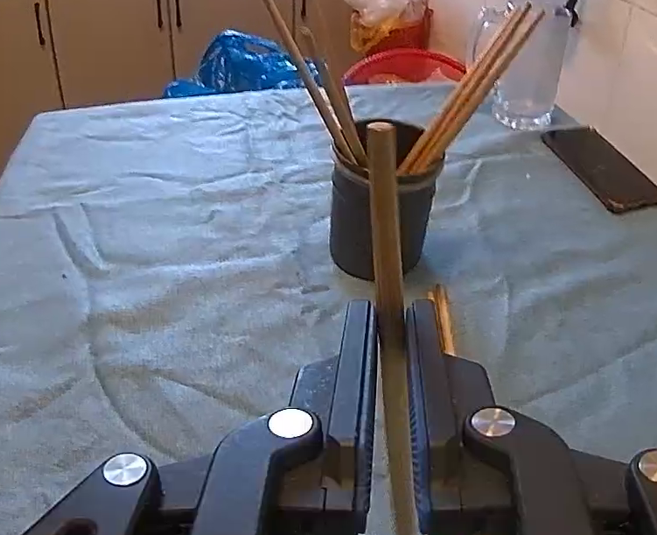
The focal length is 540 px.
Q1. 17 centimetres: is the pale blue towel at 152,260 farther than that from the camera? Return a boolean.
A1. True

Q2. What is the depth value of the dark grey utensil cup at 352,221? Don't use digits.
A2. Thirty-eight centimetres.

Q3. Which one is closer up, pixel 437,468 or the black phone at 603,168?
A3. Pixel 437,468.

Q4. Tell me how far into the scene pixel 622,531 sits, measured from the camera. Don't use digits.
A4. Six centimetres.

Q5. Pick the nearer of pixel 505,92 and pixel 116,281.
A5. Pixel 116,281.

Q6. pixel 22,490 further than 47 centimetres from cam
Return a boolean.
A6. False

